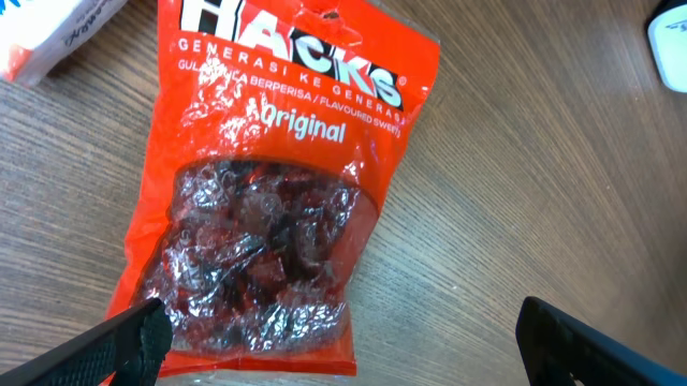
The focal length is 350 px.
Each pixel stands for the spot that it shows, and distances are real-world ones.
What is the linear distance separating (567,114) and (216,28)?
23.2 cm

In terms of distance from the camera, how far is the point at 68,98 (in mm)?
114

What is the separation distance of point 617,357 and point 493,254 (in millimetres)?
188

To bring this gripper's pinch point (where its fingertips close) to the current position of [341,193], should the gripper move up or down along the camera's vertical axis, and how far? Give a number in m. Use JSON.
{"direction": "up", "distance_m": 0.034}

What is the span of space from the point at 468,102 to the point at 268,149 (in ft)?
0.42

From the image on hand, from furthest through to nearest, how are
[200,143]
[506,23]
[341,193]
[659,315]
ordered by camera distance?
1. [659,315]
2. [506,23]
3. [341,193]
4. [200,143]

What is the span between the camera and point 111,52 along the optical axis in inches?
4.57

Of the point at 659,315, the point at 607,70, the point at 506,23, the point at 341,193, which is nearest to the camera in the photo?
the point at 341,193

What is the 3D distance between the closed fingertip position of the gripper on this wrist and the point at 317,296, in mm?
38

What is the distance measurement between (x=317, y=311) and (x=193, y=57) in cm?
9.7

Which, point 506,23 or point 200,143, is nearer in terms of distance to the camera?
point 200,143

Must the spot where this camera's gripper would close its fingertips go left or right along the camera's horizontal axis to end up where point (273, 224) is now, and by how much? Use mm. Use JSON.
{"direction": "left", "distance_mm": 23}

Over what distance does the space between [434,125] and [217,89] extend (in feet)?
0.39

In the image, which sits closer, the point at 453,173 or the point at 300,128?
the point at 300,128

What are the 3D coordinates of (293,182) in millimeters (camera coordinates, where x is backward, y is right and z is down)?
(-120, -17, -4)

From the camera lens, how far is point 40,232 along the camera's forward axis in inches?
4.77

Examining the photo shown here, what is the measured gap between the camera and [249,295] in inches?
4.73

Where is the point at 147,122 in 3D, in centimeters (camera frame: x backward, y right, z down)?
(-12.7, -7.2, -2.6)

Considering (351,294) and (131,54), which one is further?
(351,294)

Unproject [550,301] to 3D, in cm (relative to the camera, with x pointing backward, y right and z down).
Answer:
(-29.8, 17.8, 9.4)

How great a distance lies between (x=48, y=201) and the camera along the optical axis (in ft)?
0.39

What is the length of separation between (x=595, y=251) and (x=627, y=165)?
0.260 feet

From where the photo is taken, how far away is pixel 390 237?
7.70 inches

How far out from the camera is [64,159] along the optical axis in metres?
0.12

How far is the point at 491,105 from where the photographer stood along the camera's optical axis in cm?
20.1

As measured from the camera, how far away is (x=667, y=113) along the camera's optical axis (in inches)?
11.62

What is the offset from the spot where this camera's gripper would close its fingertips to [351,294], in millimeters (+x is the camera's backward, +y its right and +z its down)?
(-99, 5, 23)
